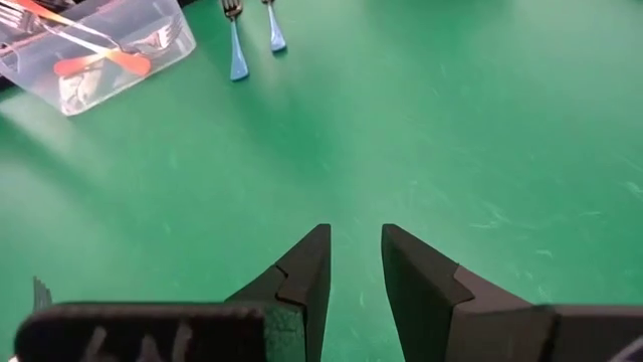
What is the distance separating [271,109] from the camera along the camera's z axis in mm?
317

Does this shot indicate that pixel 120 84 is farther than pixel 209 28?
No

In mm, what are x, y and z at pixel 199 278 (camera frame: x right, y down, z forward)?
(-92, 69, 234)

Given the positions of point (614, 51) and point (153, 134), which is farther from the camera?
point (153, 134)

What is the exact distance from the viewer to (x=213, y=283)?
0.753 feet

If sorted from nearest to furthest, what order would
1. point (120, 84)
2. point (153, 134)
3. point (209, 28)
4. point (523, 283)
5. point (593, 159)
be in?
point (523, 283)
point (593, 159)
point (153, 134)
point (120, 84)
point (209, 28)

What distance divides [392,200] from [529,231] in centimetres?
8.8

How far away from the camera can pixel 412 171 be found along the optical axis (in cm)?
24.5

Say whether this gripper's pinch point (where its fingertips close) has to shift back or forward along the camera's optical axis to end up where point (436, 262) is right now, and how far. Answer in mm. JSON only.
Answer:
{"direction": "back", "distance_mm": 33}

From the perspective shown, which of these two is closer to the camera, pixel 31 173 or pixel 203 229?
pixel 203 229

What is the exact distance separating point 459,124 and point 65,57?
1.364 ft

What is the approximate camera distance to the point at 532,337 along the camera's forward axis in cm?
3.9

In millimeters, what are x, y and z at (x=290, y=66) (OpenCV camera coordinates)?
(-39, -122, 347)

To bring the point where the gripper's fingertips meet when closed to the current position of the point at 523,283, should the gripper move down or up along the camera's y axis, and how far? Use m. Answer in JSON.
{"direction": "down", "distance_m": 0.039}

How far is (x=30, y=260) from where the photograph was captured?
0.279 meters

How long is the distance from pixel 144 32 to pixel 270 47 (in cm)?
14.8

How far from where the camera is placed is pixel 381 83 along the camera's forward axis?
0.304 meters

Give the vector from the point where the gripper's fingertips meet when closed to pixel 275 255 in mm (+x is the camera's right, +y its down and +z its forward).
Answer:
(-47, 33, 121)

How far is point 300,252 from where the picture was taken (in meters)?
0.082

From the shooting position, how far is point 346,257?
0.719ft

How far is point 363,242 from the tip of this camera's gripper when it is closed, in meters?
0.116

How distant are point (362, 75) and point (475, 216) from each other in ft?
0.564

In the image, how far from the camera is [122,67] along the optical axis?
386 mm

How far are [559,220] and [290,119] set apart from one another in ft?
0.722

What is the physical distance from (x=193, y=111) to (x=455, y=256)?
28.6 centimetres

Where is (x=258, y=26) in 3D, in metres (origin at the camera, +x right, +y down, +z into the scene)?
(-0.086, -0.194, 0.408)

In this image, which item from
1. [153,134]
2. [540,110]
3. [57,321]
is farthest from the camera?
[153,134]
